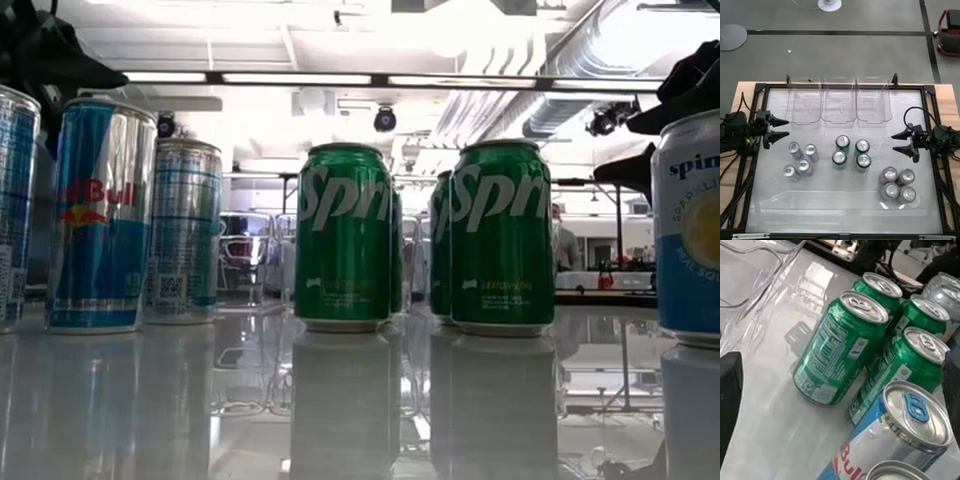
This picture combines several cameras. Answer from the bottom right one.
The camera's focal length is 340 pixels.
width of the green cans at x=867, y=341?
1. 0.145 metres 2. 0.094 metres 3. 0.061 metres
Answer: 3
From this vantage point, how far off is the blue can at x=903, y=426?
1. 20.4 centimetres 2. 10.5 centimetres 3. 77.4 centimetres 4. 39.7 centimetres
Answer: 1
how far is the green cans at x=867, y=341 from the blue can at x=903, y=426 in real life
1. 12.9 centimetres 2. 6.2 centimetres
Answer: 1
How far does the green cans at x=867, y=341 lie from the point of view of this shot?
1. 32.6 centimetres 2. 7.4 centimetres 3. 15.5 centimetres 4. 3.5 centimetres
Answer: 1
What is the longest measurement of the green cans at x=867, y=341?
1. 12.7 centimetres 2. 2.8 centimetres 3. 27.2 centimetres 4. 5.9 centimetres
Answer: 1
